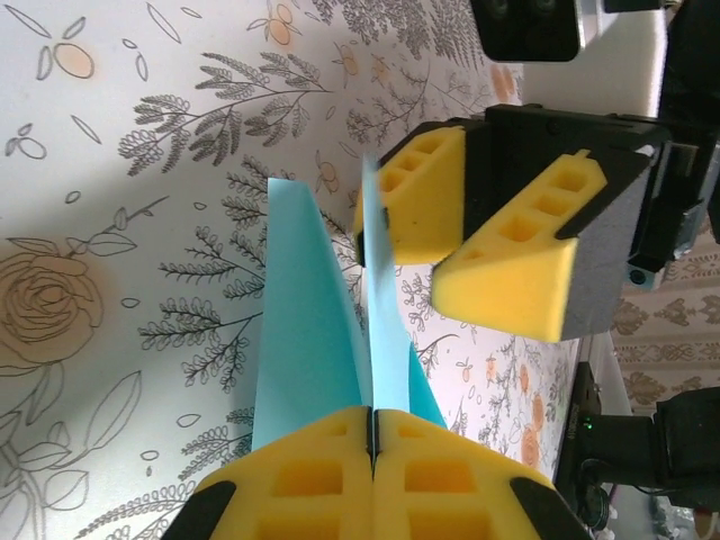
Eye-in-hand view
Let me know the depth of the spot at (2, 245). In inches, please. 3.8 in
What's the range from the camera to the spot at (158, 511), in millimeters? 114 mm
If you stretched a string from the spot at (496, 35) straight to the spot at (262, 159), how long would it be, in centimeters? 9.5 cm
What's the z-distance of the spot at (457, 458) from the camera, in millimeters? 70 mm
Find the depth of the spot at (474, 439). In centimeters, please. 26.4 cm
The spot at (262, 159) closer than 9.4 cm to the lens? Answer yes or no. No
